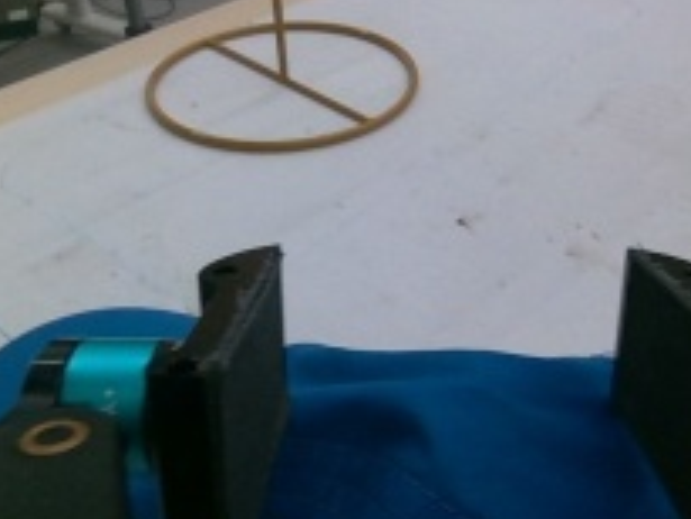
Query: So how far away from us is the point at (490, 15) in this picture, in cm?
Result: 51.4
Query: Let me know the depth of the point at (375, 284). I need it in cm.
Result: 30.2
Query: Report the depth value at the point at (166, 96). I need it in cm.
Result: 43.3
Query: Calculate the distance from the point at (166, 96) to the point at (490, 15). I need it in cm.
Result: 23.4
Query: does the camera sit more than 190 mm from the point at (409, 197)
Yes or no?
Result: yes
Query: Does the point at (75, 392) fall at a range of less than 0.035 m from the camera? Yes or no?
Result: no
